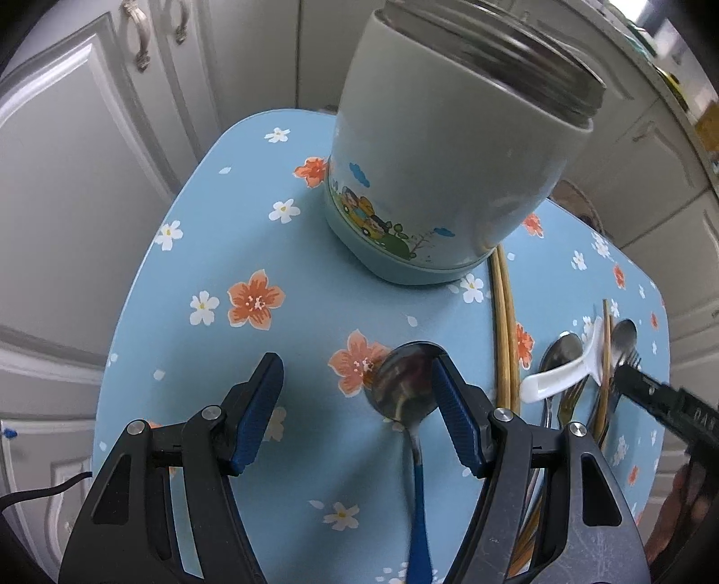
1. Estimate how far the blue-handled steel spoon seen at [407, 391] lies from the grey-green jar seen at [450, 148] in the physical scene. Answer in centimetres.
10.1 centimetres
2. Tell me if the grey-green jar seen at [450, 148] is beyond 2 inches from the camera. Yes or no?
Yes
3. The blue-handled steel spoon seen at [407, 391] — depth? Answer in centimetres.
12.1 centimetres
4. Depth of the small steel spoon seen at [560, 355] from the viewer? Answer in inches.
5.1 inches
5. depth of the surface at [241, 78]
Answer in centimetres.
37.1 centimetres
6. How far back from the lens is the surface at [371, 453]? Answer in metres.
0.120 metres
